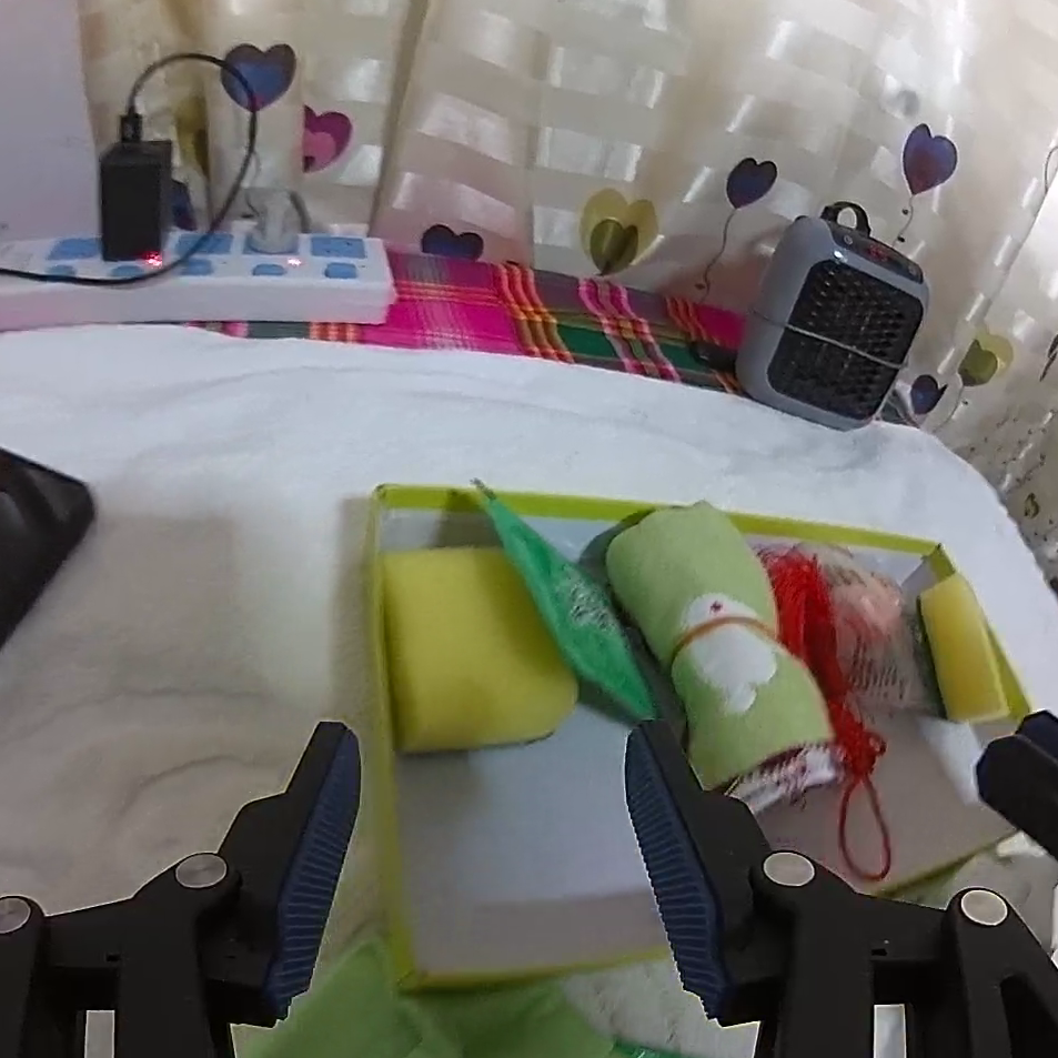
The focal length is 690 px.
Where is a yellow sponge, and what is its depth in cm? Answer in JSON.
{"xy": [475, 666], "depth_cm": 18.4}
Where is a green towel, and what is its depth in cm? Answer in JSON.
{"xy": [685, 571], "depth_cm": 21.2}
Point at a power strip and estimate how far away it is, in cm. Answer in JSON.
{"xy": [333, 280], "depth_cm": 34.7}
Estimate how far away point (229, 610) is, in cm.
20.9
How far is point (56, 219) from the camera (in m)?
0.348
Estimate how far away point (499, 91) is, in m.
0.349
